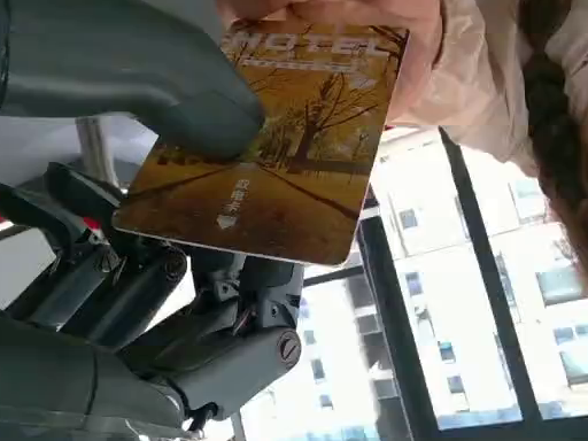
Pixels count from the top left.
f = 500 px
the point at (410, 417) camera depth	2.70 meters
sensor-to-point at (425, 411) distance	2.70 meters
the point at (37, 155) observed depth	2.55 meters
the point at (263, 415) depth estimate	3.10 meters
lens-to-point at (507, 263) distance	2.71 meters
